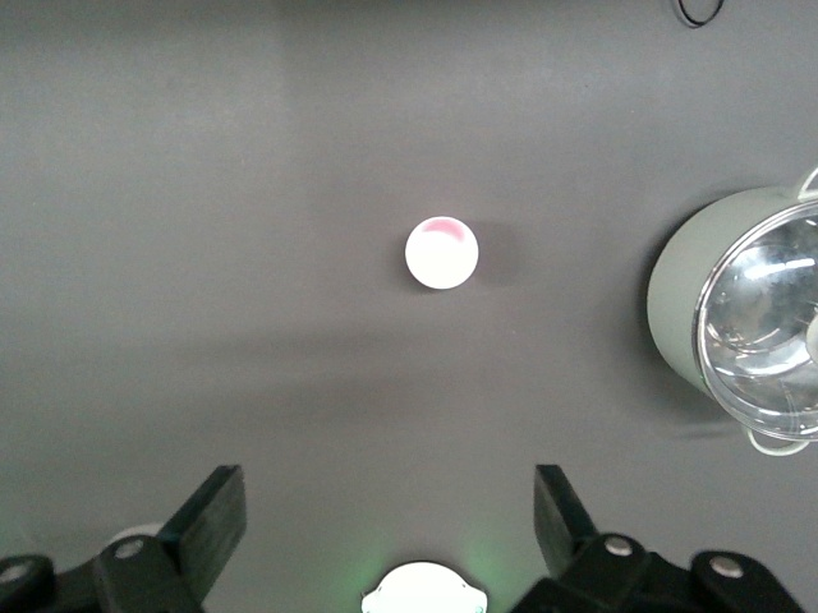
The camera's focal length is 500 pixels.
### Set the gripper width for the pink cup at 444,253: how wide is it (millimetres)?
80

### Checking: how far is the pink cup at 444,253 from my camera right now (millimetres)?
541

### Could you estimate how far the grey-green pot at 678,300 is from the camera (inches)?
20.4

